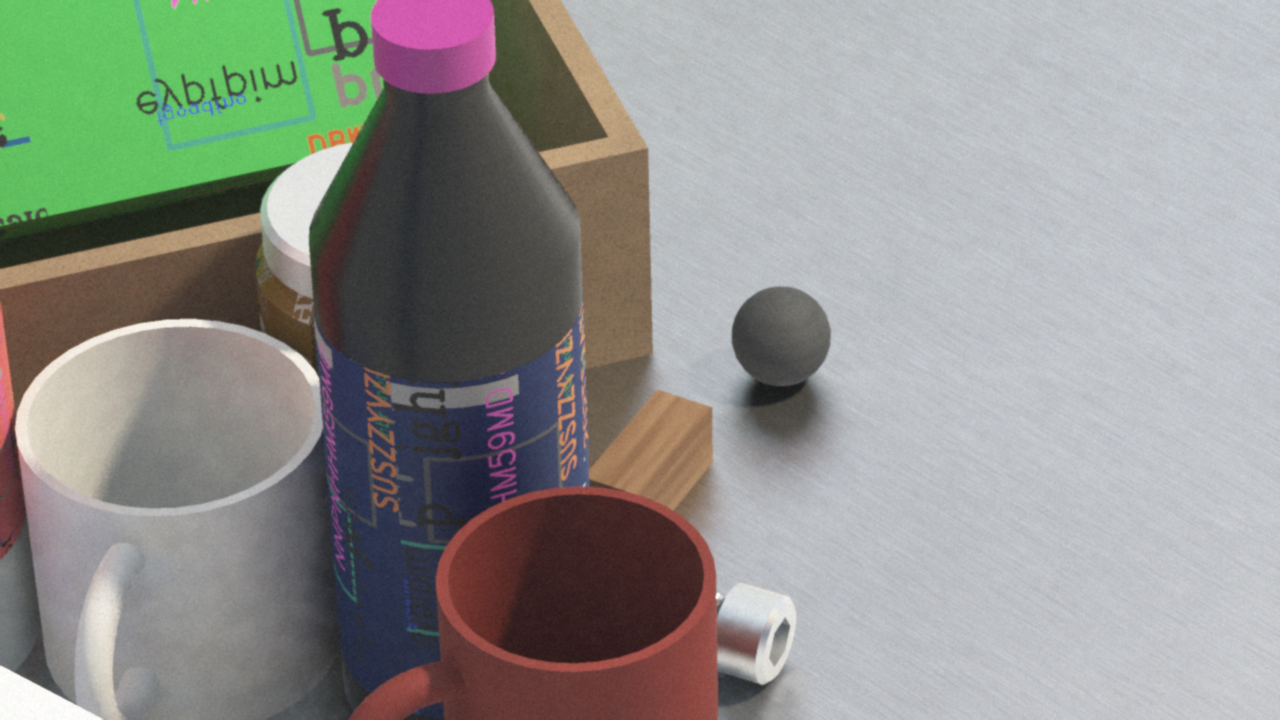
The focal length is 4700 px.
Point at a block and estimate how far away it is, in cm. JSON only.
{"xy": [659, 451], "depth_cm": 132.1}
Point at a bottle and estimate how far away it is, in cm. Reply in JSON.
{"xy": [438, 330], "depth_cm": 116.2}
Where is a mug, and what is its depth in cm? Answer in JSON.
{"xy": [187, 573], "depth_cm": 122.7}
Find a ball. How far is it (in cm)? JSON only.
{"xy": [781, 336], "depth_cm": 135.5}
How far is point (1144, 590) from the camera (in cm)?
130.1
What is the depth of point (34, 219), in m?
1.36
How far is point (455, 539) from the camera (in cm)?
118.1
